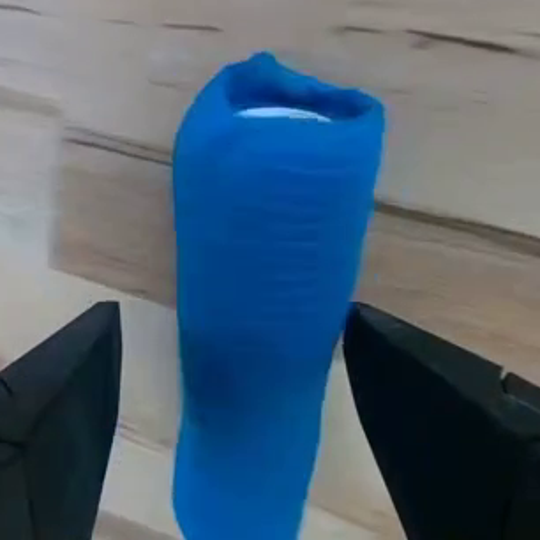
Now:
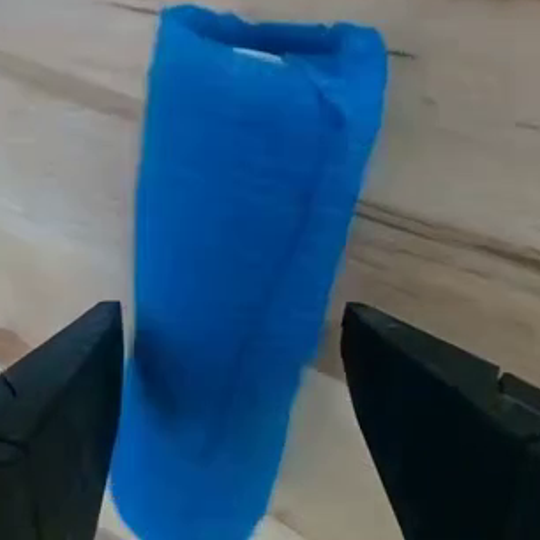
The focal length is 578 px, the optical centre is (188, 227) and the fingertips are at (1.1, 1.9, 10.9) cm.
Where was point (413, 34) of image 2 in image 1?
[214, 9]
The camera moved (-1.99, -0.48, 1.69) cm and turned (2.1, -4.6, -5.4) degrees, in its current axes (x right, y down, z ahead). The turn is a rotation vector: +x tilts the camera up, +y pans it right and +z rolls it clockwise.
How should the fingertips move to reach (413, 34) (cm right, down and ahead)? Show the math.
Match in image 1: (214, 9)
Lens distortion: small
Without the rotation = (214, 9) rotated by (-2.1, 4.6, 5.4) degrees = (279, 37)
Parallax in x = 279 - 413 = -134 px
Pixels from centre = 279 - 188 = 91 px
Depth = (focal length * move right - pixels from centre * move ahead) / parallax = (578 * (-1.99) - 91 * 1.69) / (-134) = (-1150.22 - 153.79) / (-134) = -1304.01 / (-134) = 9.7 cm
Right of the camera = (x - centre x) * depth / focal length = (413 - 188) * 9.7 / 578 = 3.8 cm
Down from the camera = (y - centre y) * depth / focal length = (34 - 227) * 9.7 / 578 = -3.2 cm
Offset = (right, down, depth) - fingertips = (3.8, -3.2, 9.7) - (1.1, 1.9, 10.9) = (2.7, -5.1, -1.2) cm
Would closing now pinch that exact spot? no
